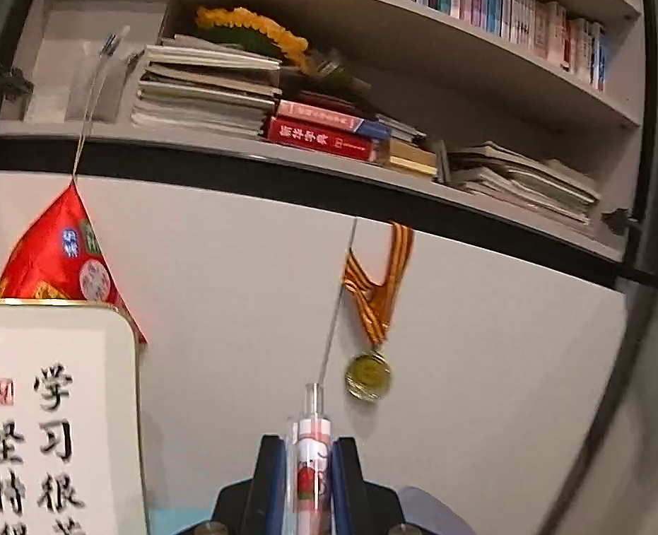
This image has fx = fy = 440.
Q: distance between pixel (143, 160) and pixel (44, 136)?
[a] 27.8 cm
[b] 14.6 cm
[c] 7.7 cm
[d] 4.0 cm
b
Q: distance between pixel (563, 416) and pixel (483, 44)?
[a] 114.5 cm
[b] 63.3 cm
b
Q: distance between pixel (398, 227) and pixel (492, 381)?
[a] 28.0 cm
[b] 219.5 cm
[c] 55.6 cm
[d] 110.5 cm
a
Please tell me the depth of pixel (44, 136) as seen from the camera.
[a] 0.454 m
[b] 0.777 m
a
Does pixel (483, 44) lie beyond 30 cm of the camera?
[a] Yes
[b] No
a
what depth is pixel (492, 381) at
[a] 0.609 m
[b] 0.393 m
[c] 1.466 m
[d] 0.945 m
a
